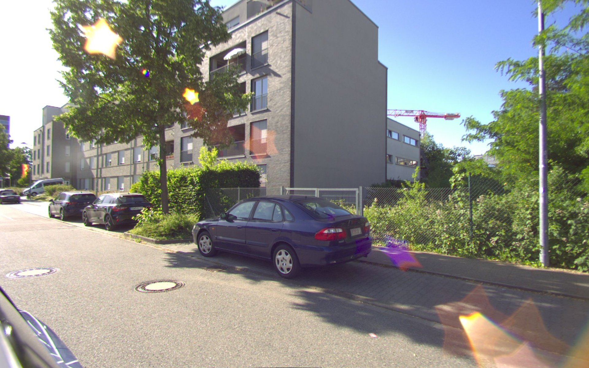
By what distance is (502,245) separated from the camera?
6.54 meters

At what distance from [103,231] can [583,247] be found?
45.1 ft

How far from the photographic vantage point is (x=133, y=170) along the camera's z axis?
114 ft

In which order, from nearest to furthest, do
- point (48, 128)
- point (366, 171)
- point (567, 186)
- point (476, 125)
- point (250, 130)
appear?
1. point (567, 186)
2. point (476, 125)
3. point (250, 130)
4. point (366, 171)
5. point (48, 128)

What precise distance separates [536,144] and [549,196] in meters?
2.05

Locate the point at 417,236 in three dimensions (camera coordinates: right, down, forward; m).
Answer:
(3.23, 1.33, 7.75)

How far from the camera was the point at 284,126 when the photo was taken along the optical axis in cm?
1892

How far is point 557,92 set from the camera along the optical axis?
5847 millimetres

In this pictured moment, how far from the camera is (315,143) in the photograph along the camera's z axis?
2059cm

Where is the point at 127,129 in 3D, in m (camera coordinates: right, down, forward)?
(-6.26, -1.99, 11.81)

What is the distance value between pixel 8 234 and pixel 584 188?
663 inches

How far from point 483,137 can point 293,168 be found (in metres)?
10.8

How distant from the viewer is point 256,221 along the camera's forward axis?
19.7 ft

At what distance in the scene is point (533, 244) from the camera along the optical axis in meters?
6.22

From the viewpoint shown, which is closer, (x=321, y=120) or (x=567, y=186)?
(x=567, y=186)

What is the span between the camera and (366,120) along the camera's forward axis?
2617cm

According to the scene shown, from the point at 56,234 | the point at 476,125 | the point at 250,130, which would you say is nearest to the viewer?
the point at 476,125

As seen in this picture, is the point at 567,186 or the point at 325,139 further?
the point at 325,139

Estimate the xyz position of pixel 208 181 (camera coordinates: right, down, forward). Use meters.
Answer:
(-3.79, -0.07, 14.23)

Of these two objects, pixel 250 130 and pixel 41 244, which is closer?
pixel 41 244

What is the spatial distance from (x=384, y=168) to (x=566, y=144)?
20.1 m

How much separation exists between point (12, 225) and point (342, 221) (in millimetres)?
15644

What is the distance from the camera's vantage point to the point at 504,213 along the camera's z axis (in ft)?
24.8
